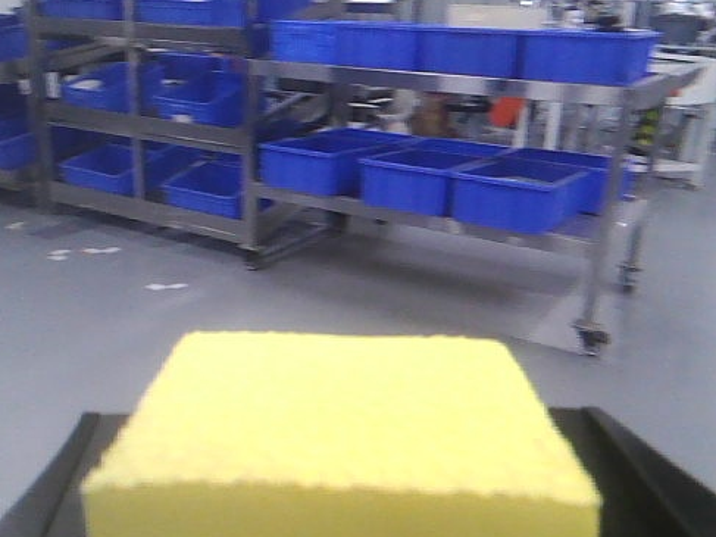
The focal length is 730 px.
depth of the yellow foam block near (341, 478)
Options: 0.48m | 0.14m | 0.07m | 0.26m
0.07m
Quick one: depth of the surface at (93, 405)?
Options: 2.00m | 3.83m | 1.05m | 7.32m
2.00m
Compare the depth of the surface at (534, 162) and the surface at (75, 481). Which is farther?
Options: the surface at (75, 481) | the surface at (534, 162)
the surface at (534, 162)
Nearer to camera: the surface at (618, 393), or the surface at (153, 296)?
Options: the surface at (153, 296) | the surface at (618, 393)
the surface at (618, 393)
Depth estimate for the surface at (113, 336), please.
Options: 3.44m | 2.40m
2.40m
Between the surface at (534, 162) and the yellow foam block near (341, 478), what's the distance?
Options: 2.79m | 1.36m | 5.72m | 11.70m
2.79m
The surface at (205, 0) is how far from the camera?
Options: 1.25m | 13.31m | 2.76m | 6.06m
2.76m
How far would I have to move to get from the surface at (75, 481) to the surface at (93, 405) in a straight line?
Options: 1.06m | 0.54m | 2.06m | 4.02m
2.06m
